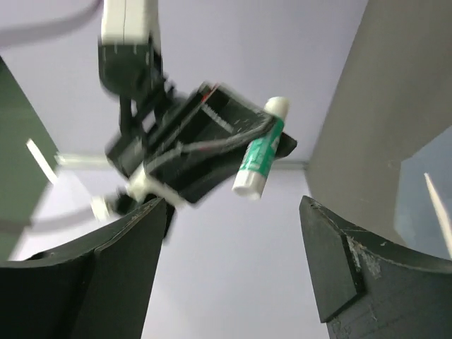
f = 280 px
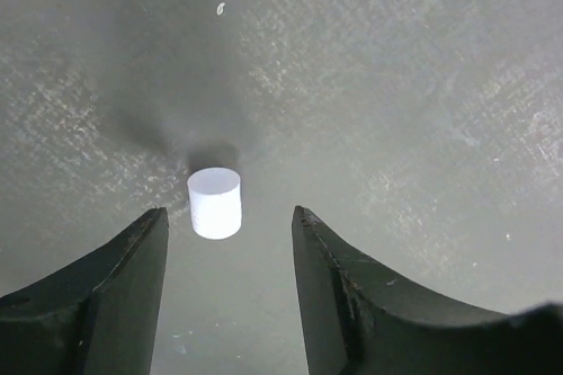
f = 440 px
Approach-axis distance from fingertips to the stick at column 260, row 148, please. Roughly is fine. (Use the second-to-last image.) 4 centimeters
